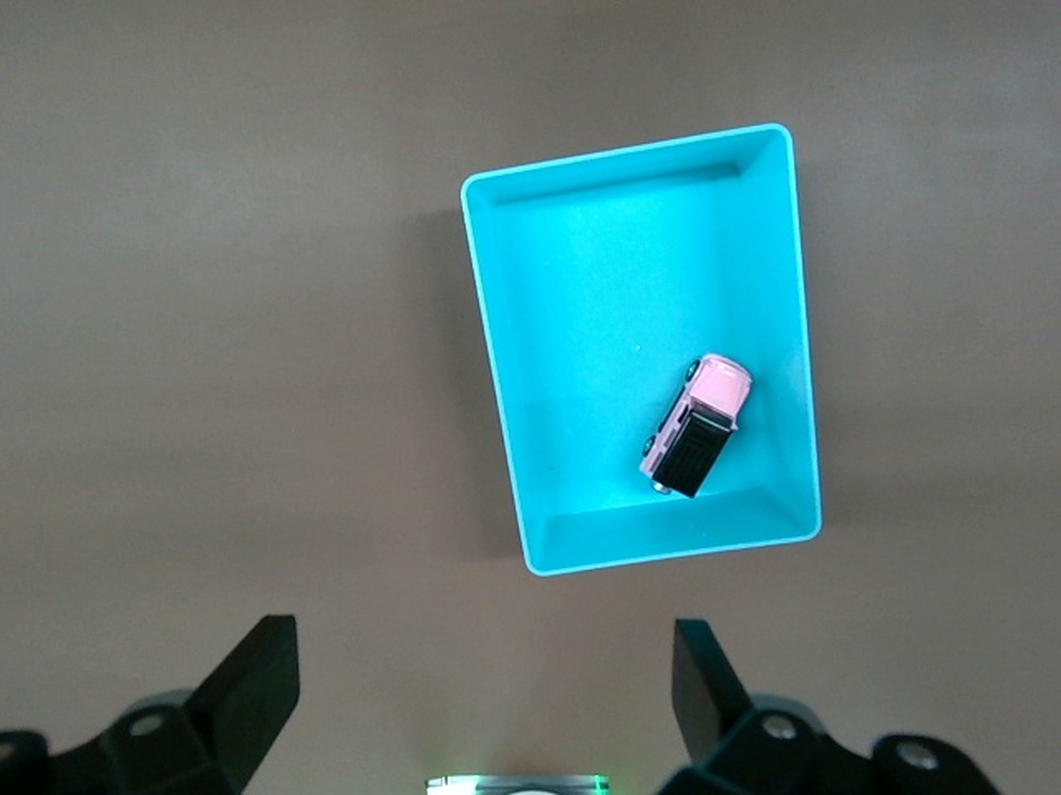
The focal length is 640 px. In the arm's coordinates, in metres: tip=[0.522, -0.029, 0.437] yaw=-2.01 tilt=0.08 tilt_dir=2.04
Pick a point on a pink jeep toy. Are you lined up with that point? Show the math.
Pink jeep toy: pixel (683, 448)
Spot straight below the gripper: (541, 379)
Error right in the picture ≈ 0.124 m
Error up in the picture ≈ -0.054 m
Picture right, in the arm's axes = (cos(yaw), sin(yaw)) = (cos(-2.01), sin(-2.01)) = (-0.425, -0.905)
Picture up, in the arm's axes = (-sin(yaw), cos(yaw)) = (0.905, -0.425)
Move = error right × picture right + error up × picture up = 0.124 × (-0.425, -0.905) + (-0.054) × (0.905, -0.425) = (-0.102, -0.089) m
Target = tip + move = (0.522, -0.029) + (-0.102, -0.089) = (0.420, -0.118) m
Length of the move = √((-0.102)² + (-0.089)²) = 0.135 m
Lined up (within 0.02 m)? 0.135 ≥ 0.02, so no
